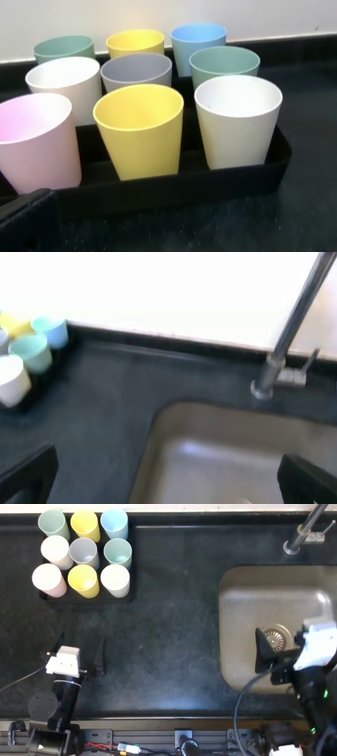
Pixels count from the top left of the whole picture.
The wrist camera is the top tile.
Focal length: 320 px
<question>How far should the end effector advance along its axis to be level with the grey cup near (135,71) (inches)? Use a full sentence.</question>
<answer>Measured along the approach axis, the fingertips are short of the grey cup near (135,71) by 11 in.</answer>
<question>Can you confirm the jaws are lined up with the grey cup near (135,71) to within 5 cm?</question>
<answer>No</answer>
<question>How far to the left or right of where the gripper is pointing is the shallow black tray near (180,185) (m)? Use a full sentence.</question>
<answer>In the left-right direction, the shallow black tray near (180,185) is displaced from the claw by 0.02 m to the left.</answer>
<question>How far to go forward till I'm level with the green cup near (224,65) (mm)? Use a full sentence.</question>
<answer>Counting only the direction the gripper points, the green cup near (224,65) is ahead of the jaw tips by 293 mm.</answer>
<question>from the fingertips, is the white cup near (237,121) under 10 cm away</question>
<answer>No</answer>
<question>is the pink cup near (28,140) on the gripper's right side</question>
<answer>No</answer>
